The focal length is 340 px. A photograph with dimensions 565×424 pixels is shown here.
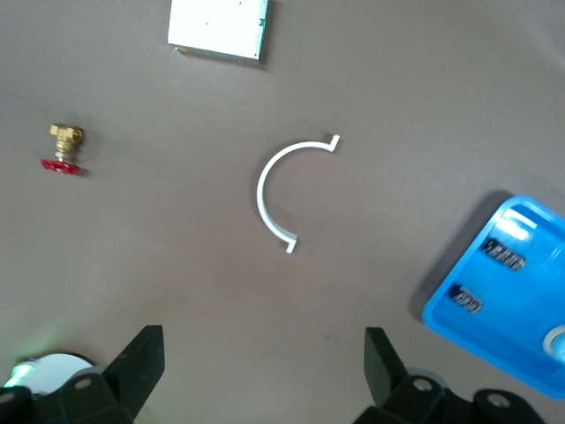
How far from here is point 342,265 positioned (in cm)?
58.7

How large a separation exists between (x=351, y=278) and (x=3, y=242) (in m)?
0.603

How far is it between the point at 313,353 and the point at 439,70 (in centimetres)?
52.0

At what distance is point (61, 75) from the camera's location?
523 millimetres

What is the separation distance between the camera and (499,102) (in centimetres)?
52.8

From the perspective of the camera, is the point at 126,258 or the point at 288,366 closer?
the point at 126,258

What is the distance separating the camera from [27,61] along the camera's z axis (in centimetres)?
51.8

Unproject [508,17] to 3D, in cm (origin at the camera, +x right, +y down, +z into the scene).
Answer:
(33.0, -29.3, 50.2)

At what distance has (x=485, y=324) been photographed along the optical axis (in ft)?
1.994

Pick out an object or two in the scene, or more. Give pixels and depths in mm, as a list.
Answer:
- capacitor (505, 258): 551 mm

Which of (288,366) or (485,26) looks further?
(288,366)

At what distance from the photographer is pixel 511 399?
0.094 metres

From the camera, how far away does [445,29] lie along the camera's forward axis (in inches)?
19.90

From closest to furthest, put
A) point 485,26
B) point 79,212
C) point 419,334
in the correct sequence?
1. point 485,26
2. point 79,212
3. point 419,334

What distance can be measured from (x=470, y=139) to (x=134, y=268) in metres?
0.599

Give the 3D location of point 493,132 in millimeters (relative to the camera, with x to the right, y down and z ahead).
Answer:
(331, -131, 538)

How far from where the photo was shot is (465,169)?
21.67 inches

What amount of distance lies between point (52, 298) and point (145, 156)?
12.29 inches
